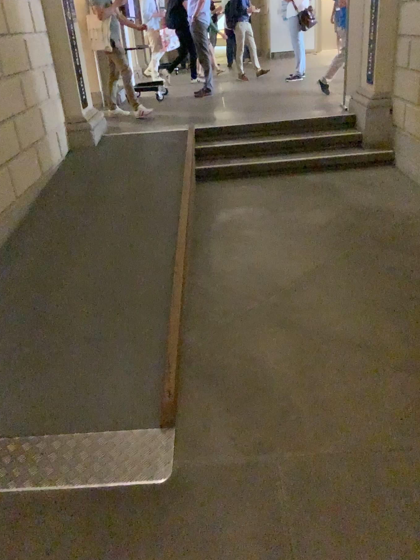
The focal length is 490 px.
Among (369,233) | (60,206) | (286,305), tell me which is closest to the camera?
(286,305)

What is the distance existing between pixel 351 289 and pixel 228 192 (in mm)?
2183

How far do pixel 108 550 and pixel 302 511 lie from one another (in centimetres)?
64

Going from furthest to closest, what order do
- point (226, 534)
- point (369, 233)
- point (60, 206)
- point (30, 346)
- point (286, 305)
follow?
point (60, 206)
point (369, 233)
point (286, 305)
point (30, 346)
point (226, 534)

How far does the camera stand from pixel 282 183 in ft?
16.2

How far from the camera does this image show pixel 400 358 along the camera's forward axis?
7.59 feet

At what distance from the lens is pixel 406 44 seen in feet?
15.0

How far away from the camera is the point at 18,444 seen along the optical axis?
1989 millimetres

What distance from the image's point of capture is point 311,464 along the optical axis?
71.0 inches

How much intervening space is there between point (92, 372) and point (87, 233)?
1501mm

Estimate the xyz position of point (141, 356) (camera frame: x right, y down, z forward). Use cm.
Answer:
(-34, 37, 240)

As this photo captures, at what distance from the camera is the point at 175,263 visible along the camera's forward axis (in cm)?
310

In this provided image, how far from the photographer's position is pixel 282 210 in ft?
13.8

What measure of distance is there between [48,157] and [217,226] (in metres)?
1.74

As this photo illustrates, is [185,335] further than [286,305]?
No

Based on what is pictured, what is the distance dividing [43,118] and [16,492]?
3.53 meters

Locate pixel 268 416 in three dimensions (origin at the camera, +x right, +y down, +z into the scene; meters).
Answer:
(0.24, 0.57, 2.05)

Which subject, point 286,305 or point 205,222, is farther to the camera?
point 205,222

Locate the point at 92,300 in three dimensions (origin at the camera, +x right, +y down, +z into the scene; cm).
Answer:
(-68, 12, 284)

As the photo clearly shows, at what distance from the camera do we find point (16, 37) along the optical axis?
3.87 metres

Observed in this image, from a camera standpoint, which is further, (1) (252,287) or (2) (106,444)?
(1) (252,287)

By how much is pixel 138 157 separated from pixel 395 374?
352 cm

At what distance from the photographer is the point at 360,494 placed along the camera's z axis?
1.68 metres
